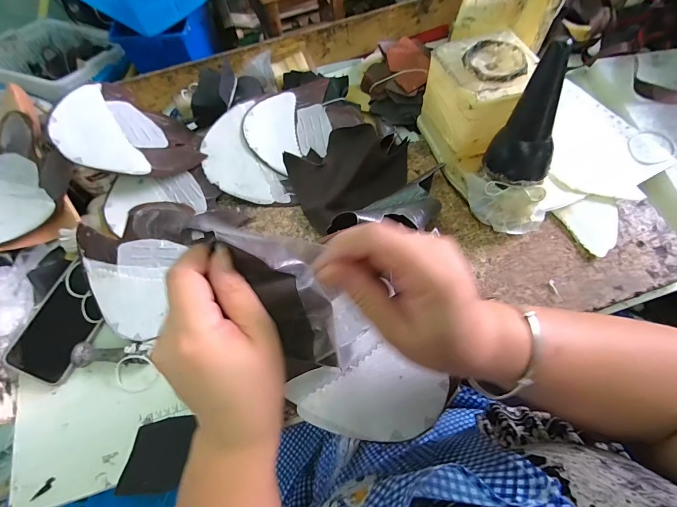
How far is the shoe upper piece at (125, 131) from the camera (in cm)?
47.9
